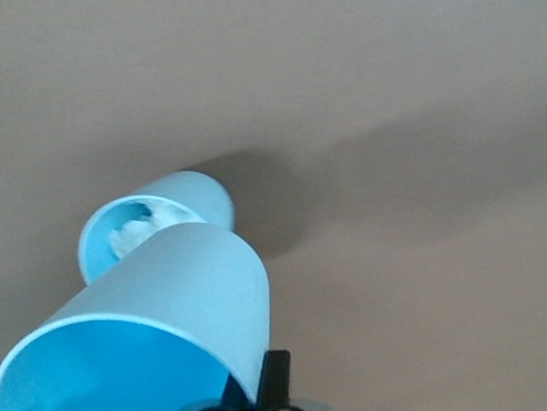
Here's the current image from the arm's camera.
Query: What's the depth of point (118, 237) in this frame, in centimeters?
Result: 27.9 cm.
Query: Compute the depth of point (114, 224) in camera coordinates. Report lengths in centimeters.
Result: 28.2 cm.
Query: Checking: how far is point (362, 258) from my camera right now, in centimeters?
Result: 33.3 cm.
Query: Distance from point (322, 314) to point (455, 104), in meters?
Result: 0.165 m.
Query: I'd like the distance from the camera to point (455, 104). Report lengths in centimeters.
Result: 29.4 cm.
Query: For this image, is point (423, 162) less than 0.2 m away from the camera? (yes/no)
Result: No.
